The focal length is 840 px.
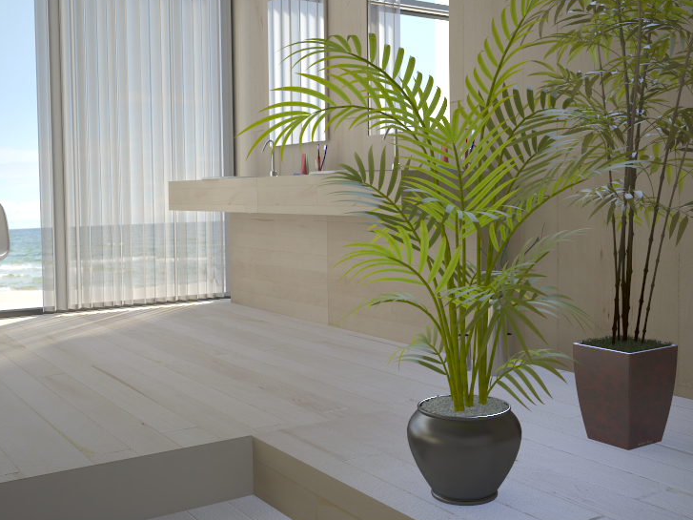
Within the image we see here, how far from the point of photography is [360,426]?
2511 mm

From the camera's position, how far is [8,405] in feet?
9.43

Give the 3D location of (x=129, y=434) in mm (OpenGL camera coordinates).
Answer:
(-626, -503, -2489)

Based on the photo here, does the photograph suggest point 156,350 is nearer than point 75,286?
Yes

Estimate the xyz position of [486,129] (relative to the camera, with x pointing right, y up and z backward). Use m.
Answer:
(0.59, 0.55, -3.52)

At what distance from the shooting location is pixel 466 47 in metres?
3.60

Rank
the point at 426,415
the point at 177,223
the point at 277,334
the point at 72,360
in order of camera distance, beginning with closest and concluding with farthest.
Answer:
the point at 426,415 < the point at 72,360 < the point at 277,334 < the point at 177,223

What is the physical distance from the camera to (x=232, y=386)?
10.1ft

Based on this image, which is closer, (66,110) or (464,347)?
(464,347)

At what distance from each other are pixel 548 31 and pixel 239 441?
192 centimetres

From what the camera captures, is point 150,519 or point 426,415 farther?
point 150,519

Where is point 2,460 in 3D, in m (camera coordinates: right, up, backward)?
(-0.90, -0.52, -2.28)

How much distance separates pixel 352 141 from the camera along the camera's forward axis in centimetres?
441

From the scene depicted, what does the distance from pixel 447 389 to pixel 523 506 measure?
3.63 ft

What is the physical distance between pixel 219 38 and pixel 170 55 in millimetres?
381

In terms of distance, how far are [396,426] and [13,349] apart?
2159 millimetres

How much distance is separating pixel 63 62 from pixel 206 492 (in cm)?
336

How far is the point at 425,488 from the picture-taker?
6.48ft

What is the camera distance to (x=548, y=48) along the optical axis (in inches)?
126

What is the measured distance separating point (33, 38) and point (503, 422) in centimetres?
1430

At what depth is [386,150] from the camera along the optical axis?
4.15 m

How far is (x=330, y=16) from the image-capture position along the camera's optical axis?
452 centimetres

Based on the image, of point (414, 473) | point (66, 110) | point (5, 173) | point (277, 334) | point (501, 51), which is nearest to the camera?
point (501, 51)
